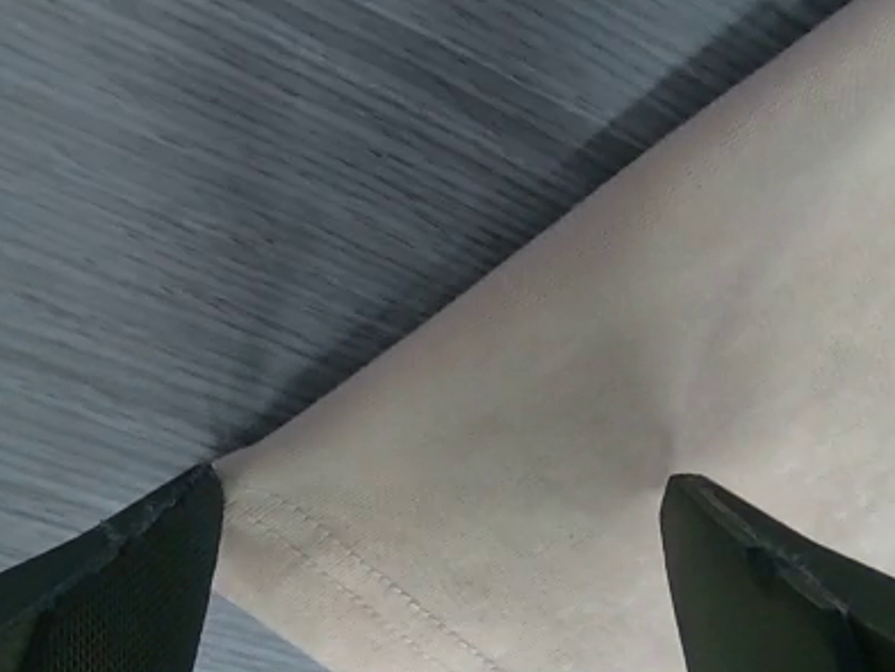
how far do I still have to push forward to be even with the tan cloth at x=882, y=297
1.0 inches
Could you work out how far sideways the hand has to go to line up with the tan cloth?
2.9 inches to the right
